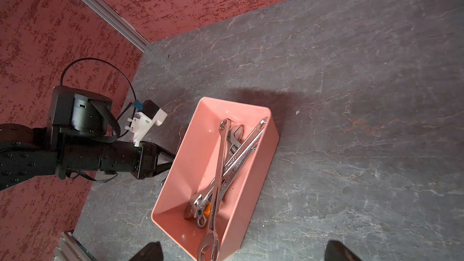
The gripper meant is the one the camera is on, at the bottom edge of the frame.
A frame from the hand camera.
[request] Is the separation between the salmon-pink storage box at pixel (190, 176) and the tool tip below 60 centimetres?
[reply] yep
